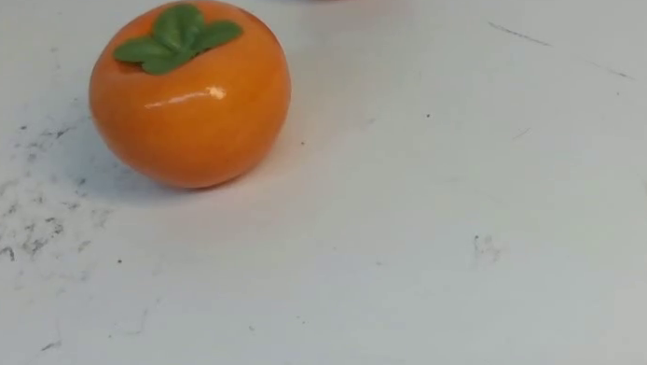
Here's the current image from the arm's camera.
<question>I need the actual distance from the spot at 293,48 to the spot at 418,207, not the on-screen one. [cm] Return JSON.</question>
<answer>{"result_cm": 16}</answer>
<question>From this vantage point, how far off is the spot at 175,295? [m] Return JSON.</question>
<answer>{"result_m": 0.34}</answer>
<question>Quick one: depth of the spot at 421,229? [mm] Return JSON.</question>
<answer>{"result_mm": 338}</answer>
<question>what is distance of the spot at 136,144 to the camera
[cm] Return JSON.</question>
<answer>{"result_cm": 36}</answer>
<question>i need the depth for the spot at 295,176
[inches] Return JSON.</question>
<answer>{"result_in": 15}</answer>
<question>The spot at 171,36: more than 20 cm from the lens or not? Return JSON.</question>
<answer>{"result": true}</answer>
